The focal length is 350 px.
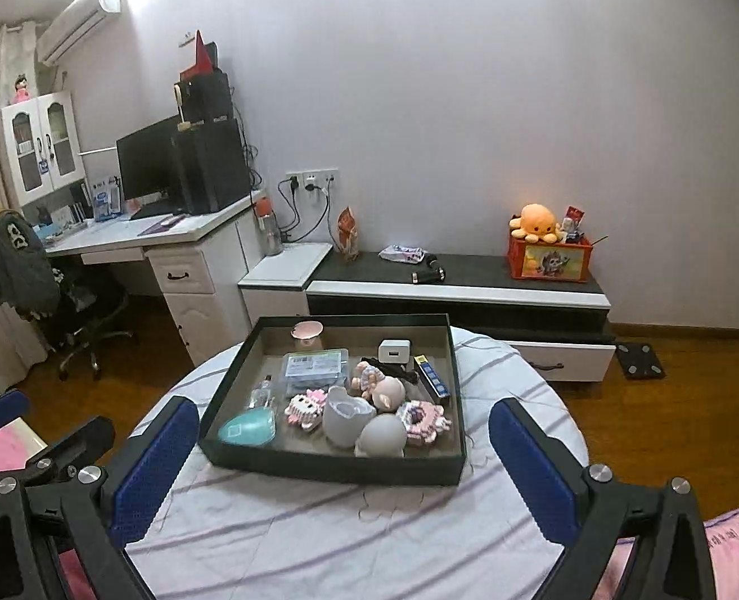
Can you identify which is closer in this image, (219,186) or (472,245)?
(219,186)

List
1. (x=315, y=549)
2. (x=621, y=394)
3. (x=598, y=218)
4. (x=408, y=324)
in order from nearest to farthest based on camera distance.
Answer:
1. (x=315, y=549)
2. (x=408, y=324)
3. (x=621, y=394)
4. (x=598, y=218)

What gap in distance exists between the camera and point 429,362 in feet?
1.547

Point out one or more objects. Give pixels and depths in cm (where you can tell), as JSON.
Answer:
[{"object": "narrow blue box", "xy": [433, 379], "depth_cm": 41.9}, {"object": "white charger", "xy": [395, 351], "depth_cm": 44.4}, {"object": "teal oval case", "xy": [247, 429], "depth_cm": 34.7}, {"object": "doll", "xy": [377, 387], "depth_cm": 38.8}, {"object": "dark tray", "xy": [326, 466], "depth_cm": 30.2}, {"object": "clear plastic box", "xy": [315, 368]}]

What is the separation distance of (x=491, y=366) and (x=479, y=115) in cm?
113.0

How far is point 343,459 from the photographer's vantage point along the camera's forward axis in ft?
0.958

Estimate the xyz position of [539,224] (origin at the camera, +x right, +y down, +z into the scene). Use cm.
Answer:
(62.8, -27.5, 115.0)

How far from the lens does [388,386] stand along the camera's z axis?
386 millimetres

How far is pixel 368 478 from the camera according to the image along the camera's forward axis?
1.009 ft

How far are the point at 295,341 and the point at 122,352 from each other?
1838mm

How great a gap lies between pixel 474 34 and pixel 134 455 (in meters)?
1.497

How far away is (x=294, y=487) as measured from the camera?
31.7 cm

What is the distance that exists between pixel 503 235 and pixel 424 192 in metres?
0.389

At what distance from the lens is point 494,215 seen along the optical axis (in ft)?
4.531

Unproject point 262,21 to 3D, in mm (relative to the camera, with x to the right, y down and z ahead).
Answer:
(-431, -1218, 1092)

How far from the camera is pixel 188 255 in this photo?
3.758ft

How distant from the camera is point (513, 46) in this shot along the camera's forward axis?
0.996 metres

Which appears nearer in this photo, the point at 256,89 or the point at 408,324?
the point at 408,324
